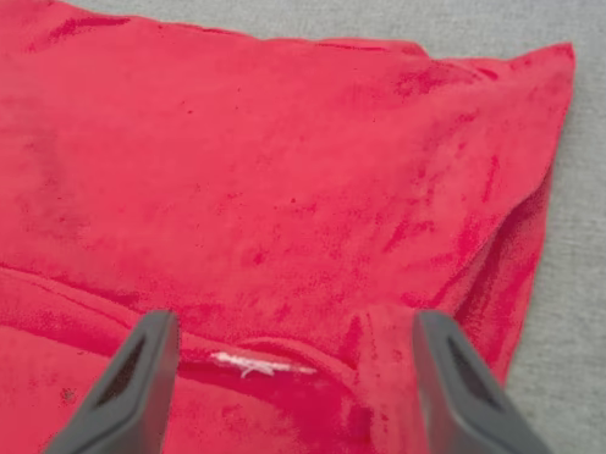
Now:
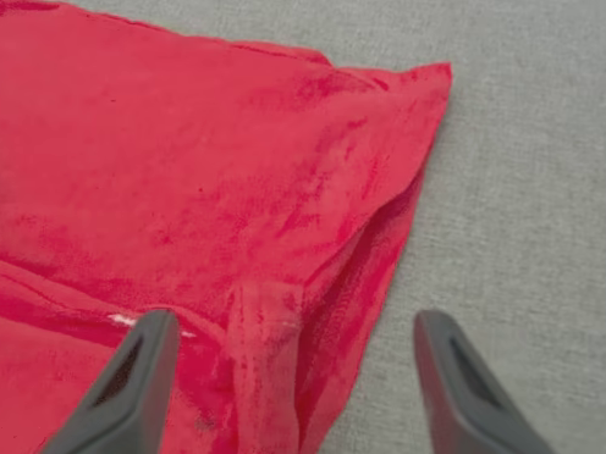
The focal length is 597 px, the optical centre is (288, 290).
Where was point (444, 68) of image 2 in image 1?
[563, 50]
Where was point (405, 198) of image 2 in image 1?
[536, 198]
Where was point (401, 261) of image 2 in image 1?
[536, 273]
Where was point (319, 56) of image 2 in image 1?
[415, 48]
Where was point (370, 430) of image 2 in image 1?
out of view
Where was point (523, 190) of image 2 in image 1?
out of view
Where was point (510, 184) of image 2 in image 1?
out of view
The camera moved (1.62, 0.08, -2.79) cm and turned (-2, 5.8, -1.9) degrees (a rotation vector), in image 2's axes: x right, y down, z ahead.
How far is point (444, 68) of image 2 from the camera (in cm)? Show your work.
In image 1: (563, 50)
Lens distortion: small
Without the rotation = (563, 50) rotated by (2, -5.8, 1.9) degrees = (504, 44)
Parallax in x = 504 - 444 = 60 px
Pixels from centre = 504 - 288 = 216 px
Depth = (focal length * move right - pixels from centre * move ahead) / parallax = (597 * 1.62 - 216 * (-2.79)) / 60 = (967.14 - (-602.64)) / 60 = 1569.78 / 60 = 26.2 cm
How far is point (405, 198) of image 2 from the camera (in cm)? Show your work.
In image 1: (536, 198)
Lens distortion: small
Without the rotation = (536, 198) rotated by (2, -5.8, 1.9) degrees = (472, 187)
Parallax in x = 472 - 405 = 67 px
Pixels from centre = 472 - 288 = 184 px
Depth = (focal length * move right - pixels from centre * move ahead) / parallax = (597 * 1.62 - 184 * (-2.79)) / 67 = (967.14 - (-513.36)) / 67 = 1480.5 / 67 = 22.1 cm
